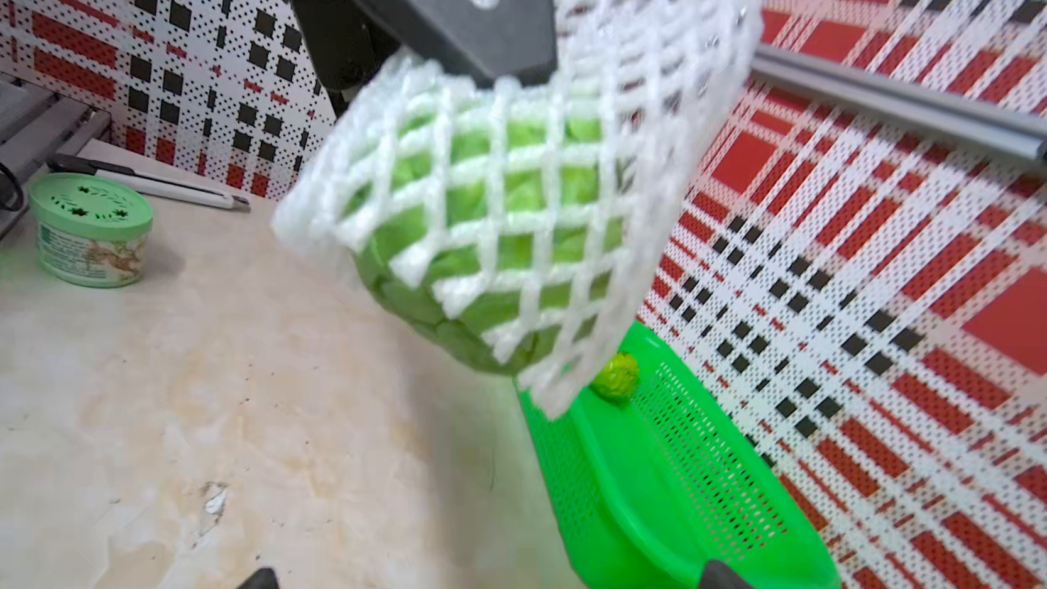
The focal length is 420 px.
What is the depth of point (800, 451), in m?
0.532
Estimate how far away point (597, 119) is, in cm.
6.9
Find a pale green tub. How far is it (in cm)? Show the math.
Location: (90, 229)
Edge pixels: (74, 284), (96, 176)
Span in pixels = sqrt((96 - 74)**2 + (284 - 176)**2) = 110 px
Actual span ~ 8.5 cm
Distance = focal length * actual span / span in pixels = 420 * 8.5 / 110 = 32.5 cm
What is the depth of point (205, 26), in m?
0.487
